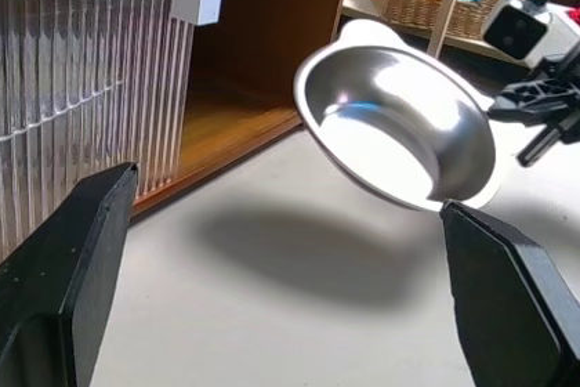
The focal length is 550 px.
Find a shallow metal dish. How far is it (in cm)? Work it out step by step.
Location: (402, 125)
Edges: (307, 59), (495, 190)
Size in the image = √((495 − 307)² + (190 − 59)²) = 229 px
Real size ≈ 14.3 cm
Distance from the camera = focal length × real size / size in the image = 550 × 14.3 / 229 = 34.3 cm
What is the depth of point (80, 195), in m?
0.09
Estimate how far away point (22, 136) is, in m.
0.24
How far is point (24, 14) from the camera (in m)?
0.22
